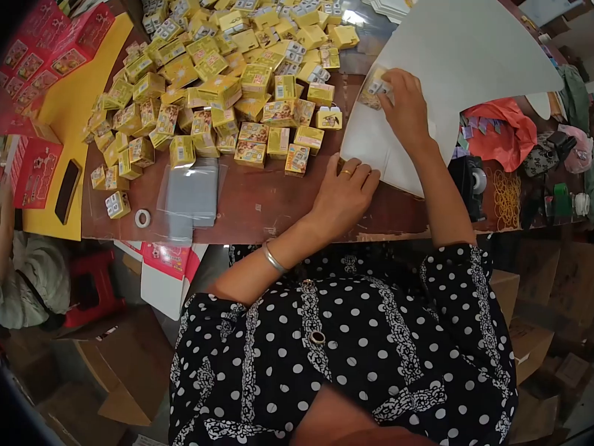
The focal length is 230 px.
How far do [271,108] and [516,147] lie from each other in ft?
2.19

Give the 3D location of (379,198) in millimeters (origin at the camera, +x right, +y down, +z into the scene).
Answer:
(160, -48, 428)

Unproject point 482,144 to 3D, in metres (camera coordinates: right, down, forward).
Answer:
(0.488, -0.205, 0.434)

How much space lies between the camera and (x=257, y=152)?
36.6 centimetres

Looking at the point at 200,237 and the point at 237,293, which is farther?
the point at 200,237

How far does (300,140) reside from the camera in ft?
1.21

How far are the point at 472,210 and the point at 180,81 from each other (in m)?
0.62

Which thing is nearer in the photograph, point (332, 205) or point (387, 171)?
point (332, 205)

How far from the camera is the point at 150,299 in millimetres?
860

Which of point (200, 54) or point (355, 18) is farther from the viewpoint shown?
point (355, 18)

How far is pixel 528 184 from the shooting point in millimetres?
442

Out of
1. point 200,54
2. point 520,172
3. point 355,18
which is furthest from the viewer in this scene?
point 520,172

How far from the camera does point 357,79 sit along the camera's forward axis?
1.355 feet

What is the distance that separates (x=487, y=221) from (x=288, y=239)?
52.4 cm

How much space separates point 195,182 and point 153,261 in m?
0.62

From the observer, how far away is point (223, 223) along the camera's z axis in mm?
410

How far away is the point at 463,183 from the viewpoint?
39.5 cm

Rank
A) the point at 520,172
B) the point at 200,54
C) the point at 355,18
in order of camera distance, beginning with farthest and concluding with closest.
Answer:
1. the point at 520,172
2. the point at 355,18
3. the point at 200,54

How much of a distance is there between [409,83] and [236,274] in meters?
0.41

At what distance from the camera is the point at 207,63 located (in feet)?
0.97

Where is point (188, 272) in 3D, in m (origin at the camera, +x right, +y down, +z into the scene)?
(-0.447, 0.205, 0.855)

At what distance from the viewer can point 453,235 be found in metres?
0.31

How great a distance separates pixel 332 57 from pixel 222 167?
0.987 ft
